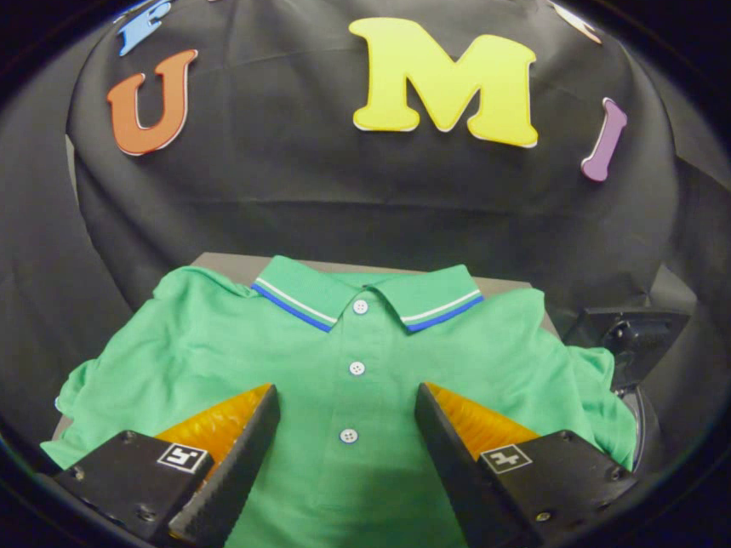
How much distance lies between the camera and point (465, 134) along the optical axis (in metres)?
0.43

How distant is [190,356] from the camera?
0.15 meters

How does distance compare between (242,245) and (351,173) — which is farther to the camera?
(242,245)

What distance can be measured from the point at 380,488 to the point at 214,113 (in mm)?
653

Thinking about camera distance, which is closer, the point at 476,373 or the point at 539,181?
the point at 476,373

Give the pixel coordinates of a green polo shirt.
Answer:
(346, 348)

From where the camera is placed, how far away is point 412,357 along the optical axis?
16.1cm

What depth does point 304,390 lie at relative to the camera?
141 millimetres

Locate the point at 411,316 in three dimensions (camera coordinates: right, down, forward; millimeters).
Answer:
(30, 31, 172)

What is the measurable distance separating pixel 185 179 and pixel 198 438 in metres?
0.62

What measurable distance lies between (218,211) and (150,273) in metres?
0.36

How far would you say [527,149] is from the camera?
44.0 cm

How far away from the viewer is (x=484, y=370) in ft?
0.50

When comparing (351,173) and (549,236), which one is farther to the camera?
(549,236)

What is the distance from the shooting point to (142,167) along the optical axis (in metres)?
0.44

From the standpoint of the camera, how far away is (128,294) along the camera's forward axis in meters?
0.65

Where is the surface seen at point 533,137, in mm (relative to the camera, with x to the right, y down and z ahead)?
(344, -322, 408)

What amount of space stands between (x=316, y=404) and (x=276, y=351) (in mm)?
48
